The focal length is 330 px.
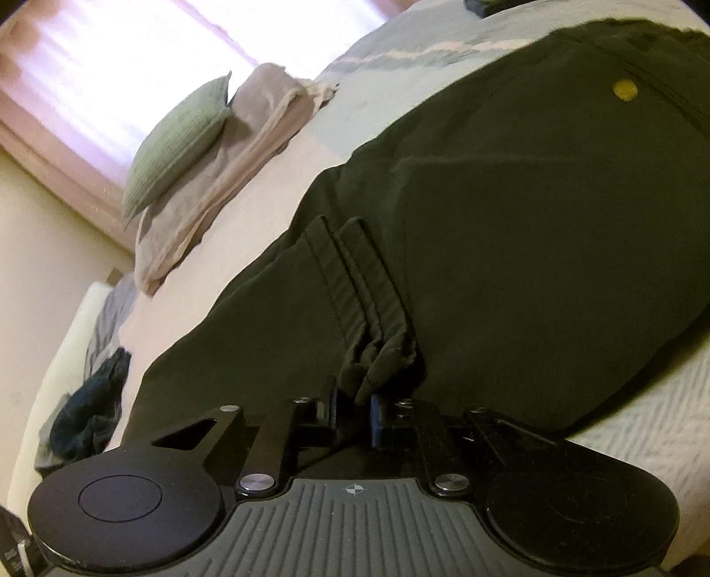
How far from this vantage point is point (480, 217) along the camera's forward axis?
0.12 m

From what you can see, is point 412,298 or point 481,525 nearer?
point 481,525

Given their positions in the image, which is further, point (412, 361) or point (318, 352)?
point (318, 352)

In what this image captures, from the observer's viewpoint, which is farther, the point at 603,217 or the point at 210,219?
the point at 210,219

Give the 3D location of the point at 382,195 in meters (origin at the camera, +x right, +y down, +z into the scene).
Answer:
(0.019, -0.056, 0.176)

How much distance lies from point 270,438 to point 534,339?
85mm

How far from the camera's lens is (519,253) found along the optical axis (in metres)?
0.11

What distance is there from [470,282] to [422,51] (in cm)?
53.2

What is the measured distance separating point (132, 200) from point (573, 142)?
87.5 cm

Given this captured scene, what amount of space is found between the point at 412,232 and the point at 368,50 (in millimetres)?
895

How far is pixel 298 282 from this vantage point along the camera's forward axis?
0.19 metres

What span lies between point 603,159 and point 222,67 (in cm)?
173.1

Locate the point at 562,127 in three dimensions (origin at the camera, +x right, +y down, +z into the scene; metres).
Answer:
(0.102, -0.081, 0.116)

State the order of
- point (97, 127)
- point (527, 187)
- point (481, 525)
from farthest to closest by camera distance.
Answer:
point (97, 127)
point (527, 187)
point (481, 525)

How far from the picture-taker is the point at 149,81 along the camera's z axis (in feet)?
3.73

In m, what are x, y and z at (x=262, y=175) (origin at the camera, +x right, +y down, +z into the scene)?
(-0.177, -0.251, 0.627)

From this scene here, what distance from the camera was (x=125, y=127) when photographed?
48.27 inches

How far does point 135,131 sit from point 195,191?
1105 mm

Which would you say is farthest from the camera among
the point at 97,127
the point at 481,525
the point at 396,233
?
the point at 97,127

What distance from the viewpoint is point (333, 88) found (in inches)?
27.32

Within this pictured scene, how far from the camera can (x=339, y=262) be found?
0.562 feet

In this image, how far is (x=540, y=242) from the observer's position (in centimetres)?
10.3

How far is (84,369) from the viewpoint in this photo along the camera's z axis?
91.3 centimetres
